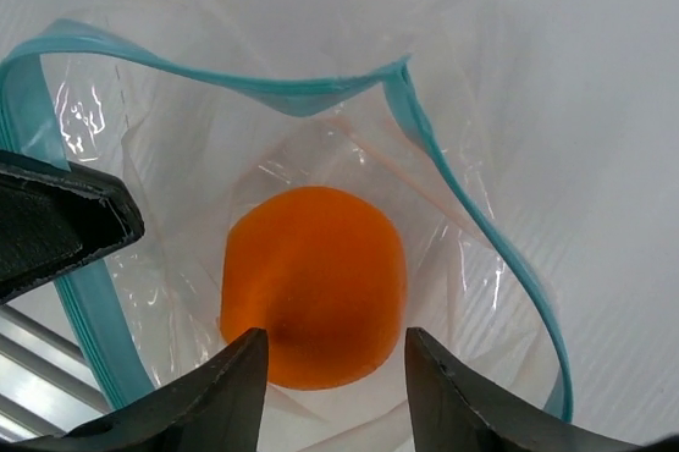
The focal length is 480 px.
[request] how wide the orange fruit is?
[reply] 0.063 m
[request] What's the distance to the orange fruit from the camera position?
[reply] 0.153 m
